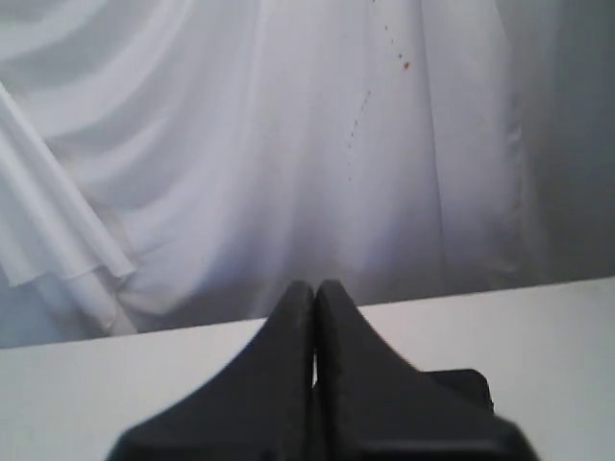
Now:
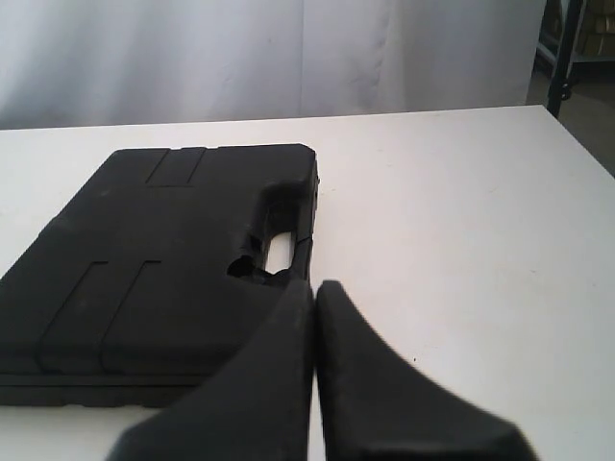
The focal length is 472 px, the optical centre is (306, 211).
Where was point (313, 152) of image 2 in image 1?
[483, 377]
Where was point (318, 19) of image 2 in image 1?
[453, 195]
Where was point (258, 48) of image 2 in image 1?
[401, 224]
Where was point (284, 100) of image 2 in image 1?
[430, 261]
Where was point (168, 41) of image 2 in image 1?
[323, 228]
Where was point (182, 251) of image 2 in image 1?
out of view
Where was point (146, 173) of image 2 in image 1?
hidden
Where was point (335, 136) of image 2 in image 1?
[493, 324]
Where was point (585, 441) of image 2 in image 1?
out of view
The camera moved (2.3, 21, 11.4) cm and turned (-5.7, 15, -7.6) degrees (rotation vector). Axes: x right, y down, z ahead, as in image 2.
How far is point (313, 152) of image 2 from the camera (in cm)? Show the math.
Same point in image 1: (483, 377)
Lens distortion: small
Without the rotation = (483, 377) rotated by (5.7, -15, 7.6) degrees = (331, 331)
Shift in y = 331 - 152 = 179 px
Pixels from centre = 331 - 211 = 120 px
Depth = (focal length * move down - pixels from centre * move ahead) / shift = (472 * 21 - 120 * 11.4) / 179 = (9912 - 1368) / 179 = 8544 / 179 = 47.7 cm
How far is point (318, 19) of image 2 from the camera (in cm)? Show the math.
Same point in image 1: (453, 195)
Lens distortion: small
Without the rotation = (453, 195) rotated by (5.7, -15, 7.6) degrees = (330, 160)
Shift in y = 160 - 19 = 141 px
Pixels from centre = 160 - 211 = -51 px
Depth = (focal length * move down - pixels from centre * move ahead) / shift = (472 * 21 - (-51) * 11.4) / 141 = (9912 - (-581.4)) / 141 = 10493.4 / 141 = 74.4 cm
